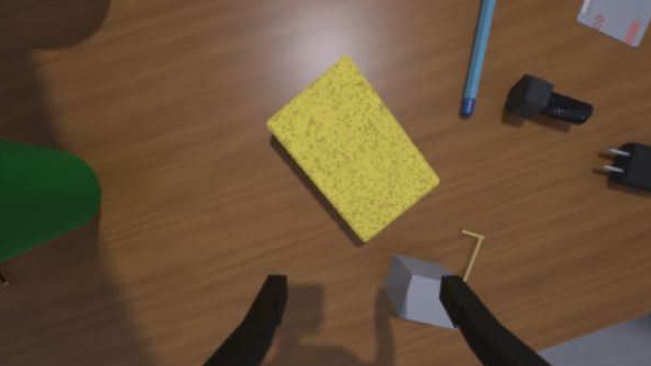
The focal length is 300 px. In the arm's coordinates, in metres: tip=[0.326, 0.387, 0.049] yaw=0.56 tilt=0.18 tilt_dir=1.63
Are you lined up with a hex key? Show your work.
Hex key: at (474, 252)
Spot straight below the gripper: (340, 229)
Offset right in the picture ~ 0.108 m
Offset up in the picture ~ -0.020 m
Picture right, in the arm's axes = (cos(yaw), sin(yaw)) = (cos(0.56), sin(0.56)) = (0.847, 0.531)
Picture up, in the arm's axes = (-sin(yaw), cos(yaw)) = (-0.531, 0.847)
Move = offset right * picture right + offset up * picture up = 0.108 * (0.847, 0.531) + (-0.020) * (-0.531, 0.847) = (0.102, 0.040) m
Goal = tip + move = (0.326, 0.387) + (0.102, 0.040) = (0.428, 0.427) m
Distance to move = sqrt(0.102**2 + 0.040**2) = 0.110 m
Lined up (within 0.02 m)? 0.110 >= 0.02, so no
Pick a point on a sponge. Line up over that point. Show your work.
Sponge: at (354, 149)
Spot straight below the gripper: (340, 229)
Offset right in the picture ~ 0.007 m
Offset up in the picture ~ 0.060 m
Picture right, in the arm's axes = (cos(yaw), sin(yaw)) = (cos(0.56), sin(0.56)) = (0.847, 0.531)
Picture up, in the arm's axes = (-sin(yaw), cos(yaw)) = (-0.531, 0.847)
Move = offset right * picture right + offset up * picture up = 0.007 * (0.847, 0.531) + 0.060 * (-0.531, 0.847) = (-0.026, 0.055) m
Goal = tip + move = (0.326, 0.387) + (-0.026, 0.055) = (0.300, 0.442) m
Distance to move = sqrt((-0.026)**2 + 0.055**2) = 0.061 m
Already lined up (within 0.02 m)? 0.061 >= 0.02, so no
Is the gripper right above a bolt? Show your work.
Bolt: at (545, 101)
Spot straight below the gripper: (340, 229)
Offset right in the picture ~ 0.137 m
Offset up in the picture ~ 0.091 m
Picture right, in the arm's axes = (cos(yaw), sin(yaw)) = (cos(0.56), sin(0.56)) = (0.847, 0.531)
Picture up, in the arm's axes = (-sin(yaw), cos(yaw)) = (-0.531, 0.847)
Move = offset right * picture right + offset up * picture up = 0.137 * (0.847, 0.531) + 0.091 * (-0.531, 0.847) = (0.068, 0.150) m
Goal = tip + move = (0.326, 0.387) + (0.068, 0.150) = (0.394, 0.537) m
Distance to move = sqrt(0.068**2 + 0.150**2) = 0.165 m
Lined up (within 0.02 m)? 0.165 >= 0.02, so no
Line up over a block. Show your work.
Block: at (417, 290)
Spot straight below the gripper: (340, 229)
Offset right in the picture ~ 0.046 m
Offset up in the picture ~ -0.031 m
Picture right, in the arm's axes = (cos(yaw), sin(yaw)) = (cos(0.56), sin(0.56)) = (0.847, 0.531)
Picture up, in the arm's axes = (-sin(yaw), cos(yaw)) = (-0.531, 0.847)
Move = offset right * picture right + offset up * picture up = 0.046 * (0.847, 0.531) + (-0.031) * (-0.531, 0.847) = (0.055, -0.002) m
Goal = tip + move = (0.326, 0.387) + (0.055, -0.002) = (0.381, 0.385) m
Distance to move = sqrt(0.055**2 + (-0.002)**2) = 0.055 m
Already lined up (within 0.02 m)? 0.055 >= 0.02, so no
